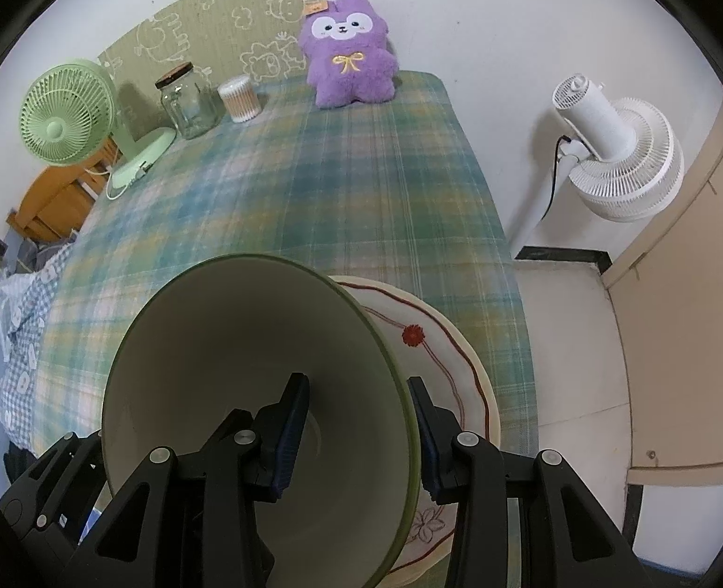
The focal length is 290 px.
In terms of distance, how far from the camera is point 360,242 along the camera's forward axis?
249 millimetres

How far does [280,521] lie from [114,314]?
0.319 metres

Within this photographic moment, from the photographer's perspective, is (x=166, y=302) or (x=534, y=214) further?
(x=534, y=214)

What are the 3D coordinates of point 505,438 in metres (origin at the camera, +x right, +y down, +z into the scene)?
(0.102, 0.100, 0.166)

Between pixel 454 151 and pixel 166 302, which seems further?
pixel 454 151

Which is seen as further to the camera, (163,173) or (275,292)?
(163,173)

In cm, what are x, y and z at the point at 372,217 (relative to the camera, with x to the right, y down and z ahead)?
(1.0, -7.0, 26.0)

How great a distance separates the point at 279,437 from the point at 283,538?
0.063 m

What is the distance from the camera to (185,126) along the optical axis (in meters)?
0.372

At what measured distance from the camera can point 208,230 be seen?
28.3 cm

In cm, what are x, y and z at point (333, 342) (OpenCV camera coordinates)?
(-0.9, 1.6, 9.4)

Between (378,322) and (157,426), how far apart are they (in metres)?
0.129

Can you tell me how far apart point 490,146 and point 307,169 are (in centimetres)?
50.1

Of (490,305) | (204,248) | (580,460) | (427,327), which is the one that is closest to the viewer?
(427,327)

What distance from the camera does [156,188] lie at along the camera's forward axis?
1.144 ft

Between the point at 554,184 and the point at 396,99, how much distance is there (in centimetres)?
35.1

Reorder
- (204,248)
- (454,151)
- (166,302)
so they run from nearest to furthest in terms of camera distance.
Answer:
(166,302) → (204,248) → (454,151)

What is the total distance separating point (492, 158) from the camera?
0.603 metres

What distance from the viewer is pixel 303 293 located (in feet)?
0.300

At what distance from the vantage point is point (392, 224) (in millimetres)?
254

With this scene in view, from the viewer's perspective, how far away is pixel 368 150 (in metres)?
0.307

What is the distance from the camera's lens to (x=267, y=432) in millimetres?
76

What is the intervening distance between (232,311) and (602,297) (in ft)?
4.403
